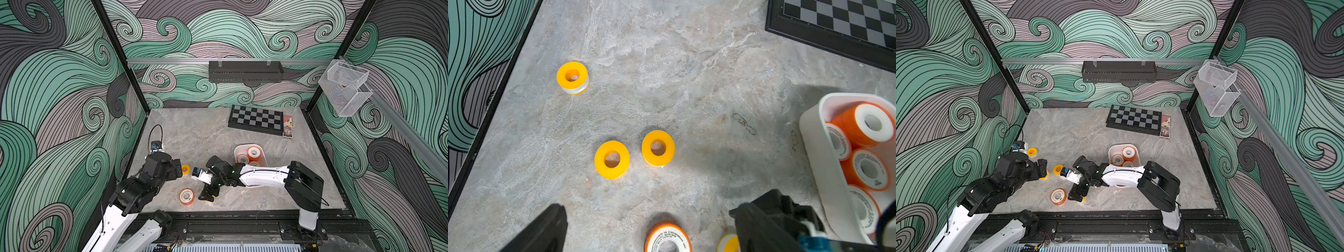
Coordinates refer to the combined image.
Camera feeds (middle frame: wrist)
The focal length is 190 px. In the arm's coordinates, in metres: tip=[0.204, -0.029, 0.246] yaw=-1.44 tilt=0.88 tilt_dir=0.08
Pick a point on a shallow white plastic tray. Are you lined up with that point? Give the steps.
Shallow white plastic tray: at (820, 153)
Where the gripper would land, going straight down: (642, 196)
Gap right in the image ~ 0.318 m
Gap up in the image ~ 0.065 m
Image right, in the arm's axes = (cos(yaw), sin(yaw)) = (cos(-1.44), sin(-1.44)) = (0.130, -0.991)
Image up, in the arm's axes = (-sin(yaw), cos(yaw)) = (0.991, 0.130)
Move = gap right * image right + gap up * image up = 0.318 * (0.130, -0.991) + 0.065 * (0.991, 0.130) = (0.106, -0.307) m
Goal = tip + move = (0.204, -0.029) + (0.106, -0.307) = (0.310, -0.336) m
Distance to move = sqrt(0.106**2 + (-0.307)**2) = 0.325 m
Lined up (within 0.02 m)? 0.325 >= 0.02, so no
